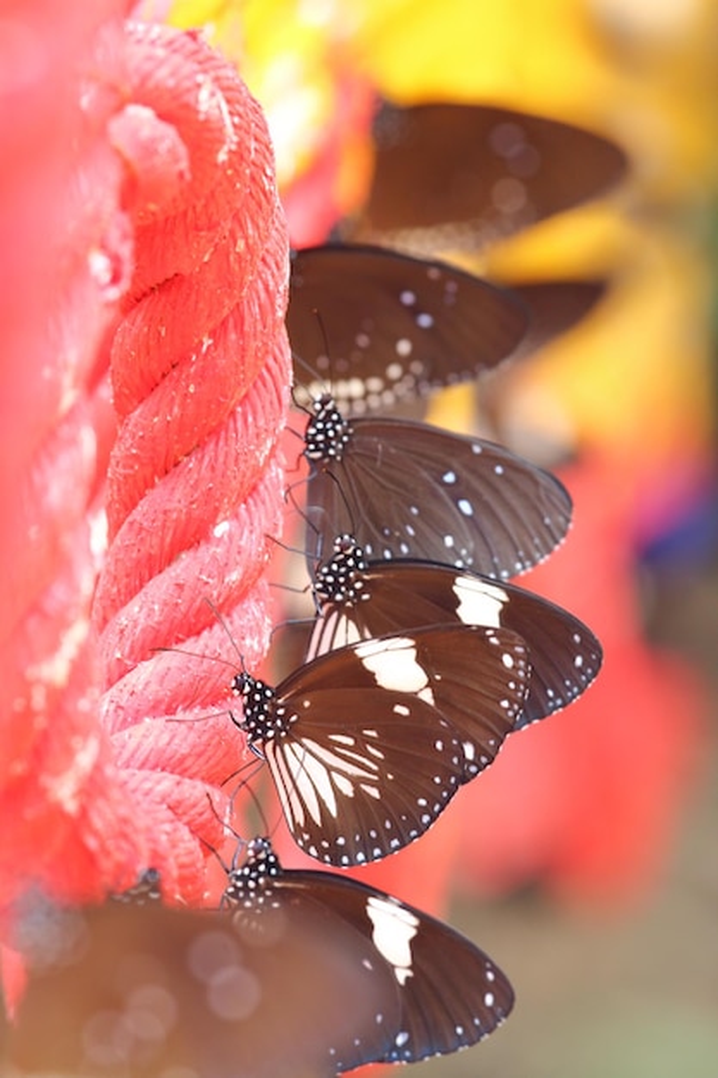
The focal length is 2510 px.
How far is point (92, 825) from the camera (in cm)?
32.5
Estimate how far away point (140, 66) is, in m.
0.321
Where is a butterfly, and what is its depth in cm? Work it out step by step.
Pixel: (384, 732)
Edges: (278, 791), (526, 653)
Size in the image = √((526 − 278)² + (791 − 653)²) = 284 px
True size ≈ 4.4 cm
Distance from the camera = focal length × true size / size in the image = 2510 × 4.4 / 284 = 38.9 cm
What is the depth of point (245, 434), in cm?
35.7
